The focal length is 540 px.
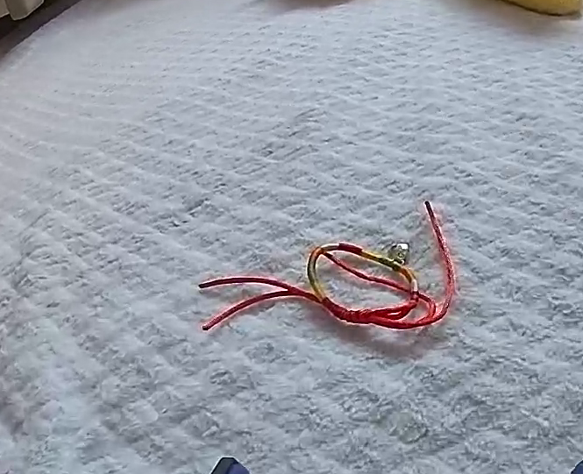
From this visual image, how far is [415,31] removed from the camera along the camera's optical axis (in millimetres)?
432

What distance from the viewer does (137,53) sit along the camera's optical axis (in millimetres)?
549

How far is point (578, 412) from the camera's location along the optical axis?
0.521ft

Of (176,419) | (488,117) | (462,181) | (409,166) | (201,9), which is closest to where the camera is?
(176,419)

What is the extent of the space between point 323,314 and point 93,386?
0.105 m

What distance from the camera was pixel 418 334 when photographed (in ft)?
0.657

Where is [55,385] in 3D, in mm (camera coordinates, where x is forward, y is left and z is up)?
(224, 110, -61)

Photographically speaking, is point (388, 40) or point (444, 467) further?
point (388, 40)

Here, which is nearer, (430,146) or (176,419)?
(176,419)

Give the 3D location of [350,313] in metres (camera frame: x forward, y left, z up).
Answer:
(0.211, -0.023, -0.030)

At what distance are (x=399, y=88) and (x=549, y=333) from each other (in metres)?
0.220

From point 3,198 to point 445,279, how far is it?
1.093 feet

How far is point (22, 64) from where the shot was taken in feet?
2.247

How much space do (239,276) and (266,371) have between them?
57 millimetres

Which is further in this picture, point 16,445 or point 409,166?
point 409,166

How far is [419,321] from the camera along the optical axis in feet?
0.654

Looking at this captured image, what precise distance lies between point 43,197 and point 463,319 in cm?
29.6

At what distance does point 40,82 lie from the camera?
0.572 m

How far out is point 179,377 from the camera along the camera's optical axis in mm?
211

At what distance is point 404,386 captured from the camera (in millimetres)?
184

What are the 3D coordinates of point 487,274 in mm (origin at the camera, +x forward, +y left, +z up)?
(216, -82, -15)

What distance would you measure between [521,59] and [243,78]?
0.695ft

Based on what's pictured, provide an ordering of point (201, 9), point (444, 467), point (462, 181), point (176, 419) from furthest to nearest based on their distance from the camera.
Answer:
point (201, 9), point (462, 181), point (176, 419), point (444, 467)
